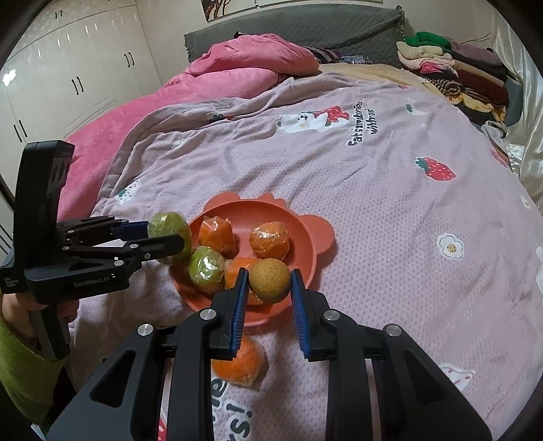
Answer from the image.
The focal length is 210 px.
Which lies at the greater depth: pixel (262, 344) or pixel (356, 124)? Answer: Pixel (356, 124)
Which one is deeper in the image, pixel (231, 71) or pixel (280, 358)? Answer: Pixel (231, 71)
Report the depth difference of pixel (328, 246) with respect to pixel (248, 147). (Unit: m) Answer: -0.158 m
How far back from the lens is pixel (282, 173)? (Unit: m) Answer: 0.263 m
